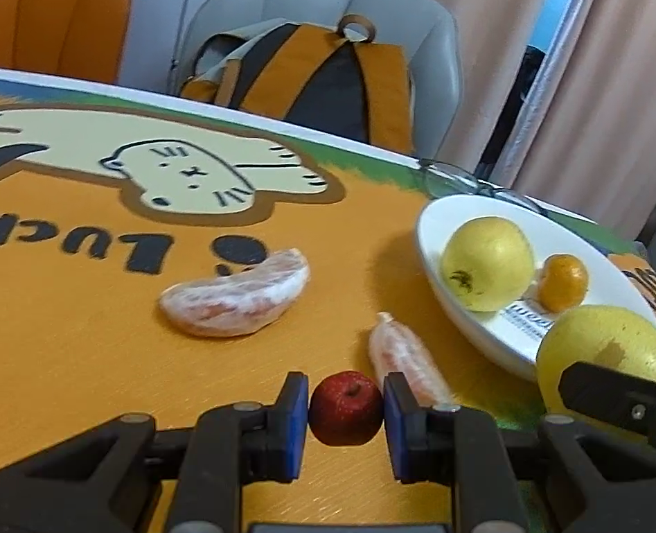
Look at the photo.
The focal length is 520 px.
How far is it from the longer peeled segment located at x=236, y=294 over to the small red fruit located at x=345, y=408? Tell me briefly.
Estimated: 14.3 cm.
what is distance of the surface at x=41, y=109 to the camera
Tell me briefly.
About 40.7 cm from the camera.
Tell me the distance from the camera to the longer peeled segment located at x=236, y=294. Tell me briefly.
25.8 cm from the camera.
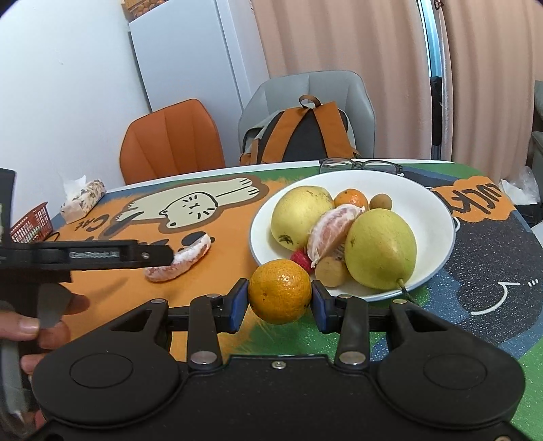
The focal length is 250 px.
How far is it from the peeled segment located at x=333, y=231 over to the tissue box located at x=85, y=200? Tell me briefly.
Estimated: 63.4 cm.
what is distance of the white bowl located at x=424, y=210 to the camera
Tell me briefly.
About 24.3 cm from the camera.
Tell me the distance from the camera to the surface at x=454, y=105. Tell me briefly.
110.2 cm from the camera.
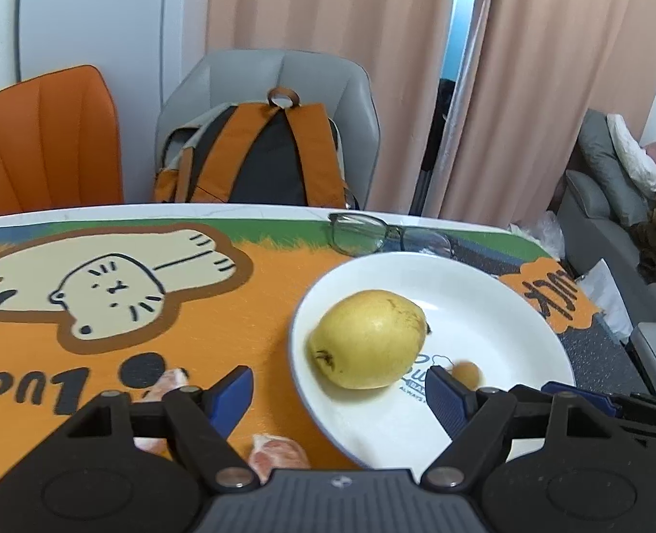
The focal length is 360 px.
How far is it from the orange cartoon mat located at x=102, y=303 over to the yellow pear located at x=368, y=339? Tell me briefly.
Estimated: 23.0 cm.
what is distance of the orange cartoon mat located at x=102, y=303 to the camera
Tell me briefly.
About 26.6 cm from the camera.
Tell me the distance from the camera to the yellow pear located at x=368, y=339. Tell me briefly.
19.3 cm from the camera.
